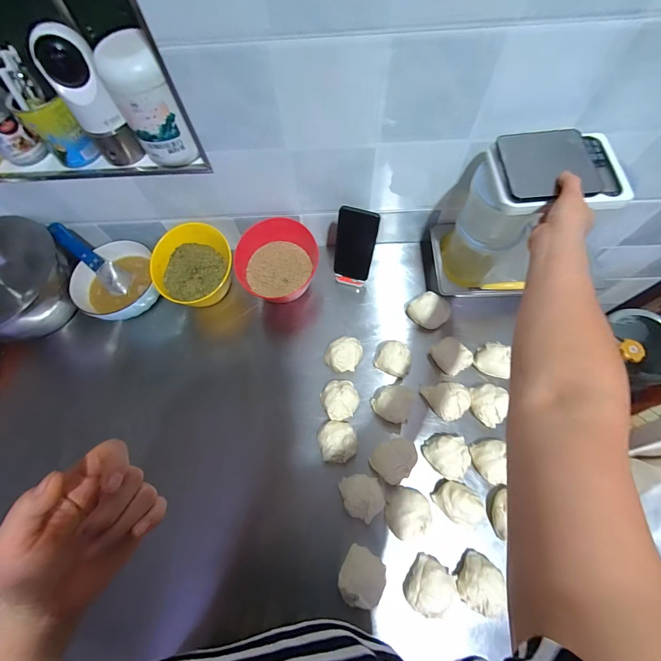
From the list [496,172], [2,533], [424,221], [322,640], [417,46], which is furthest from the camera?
[424,221]

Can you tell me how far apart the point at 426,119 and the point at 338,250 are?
259 millimetres

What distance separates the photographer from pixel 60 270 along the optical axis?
0.635 m

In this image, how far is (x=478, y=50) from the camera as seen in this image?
0.406 m

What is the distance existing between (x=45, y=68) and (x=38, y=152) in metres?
0.173

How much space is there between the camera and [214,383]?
2.540ft

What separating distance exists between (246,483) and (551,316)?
788 mm

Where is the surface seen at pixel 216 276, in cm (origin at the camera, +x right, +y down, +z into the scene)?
(-24.1, -11.5, 67.6)

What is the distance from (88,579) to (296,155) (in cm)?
56.7

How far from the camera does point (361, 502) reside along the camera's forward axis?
510 millimetres

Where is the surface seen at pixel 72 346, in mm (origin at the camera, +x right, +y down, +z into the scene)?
(-592, 38, 733)

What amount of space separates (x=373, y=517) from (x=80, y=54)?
81.8cm

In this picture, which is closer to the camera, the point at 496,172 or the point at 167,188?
the point at 496,172

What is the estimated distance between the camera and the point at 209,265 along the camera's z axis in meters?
0.673

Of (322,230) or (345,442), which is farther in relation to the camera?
(322,230)

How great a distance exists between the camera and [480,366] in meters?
0.604

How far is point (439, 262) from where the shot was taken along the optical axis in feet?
2.125

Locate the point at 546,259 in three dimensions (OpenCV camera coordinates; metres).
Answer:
(0.255, -0.084, 0.376)

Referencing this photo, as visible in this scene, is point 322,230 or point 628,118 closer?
point 628,118

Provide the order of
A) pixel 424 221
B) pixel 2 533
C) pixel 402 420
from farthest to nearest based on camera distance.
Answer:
pixel 424 221 > pixel 402 420 > pixel 2 533

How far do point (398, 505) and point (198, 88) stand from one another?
695 mm

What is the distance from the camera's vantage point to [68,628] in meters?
0.233

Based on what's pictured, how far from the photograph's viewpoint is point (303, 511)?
25.54 inches
